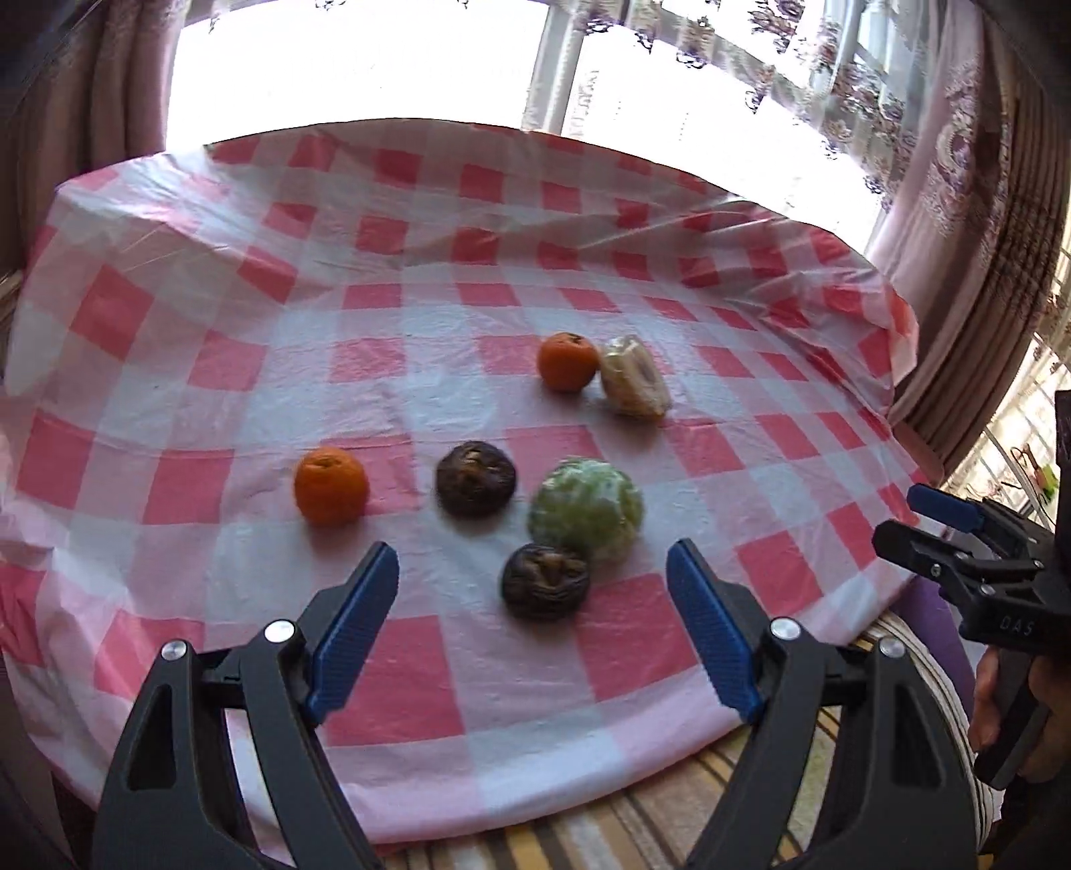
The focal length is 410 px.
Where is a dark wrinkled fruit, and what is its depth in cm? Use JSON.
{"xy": [544, 581], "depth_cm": 16.7}
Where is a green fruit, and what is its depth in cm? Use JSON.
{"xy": [586, 508], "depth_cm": 18.9}
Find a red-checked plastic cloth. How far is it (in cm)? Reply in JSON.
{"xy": [235, 306], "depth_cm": 26.0}
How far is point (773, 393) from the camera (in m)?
0.374
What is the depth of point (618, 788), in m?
0.119
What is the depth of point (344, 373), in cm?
26.7
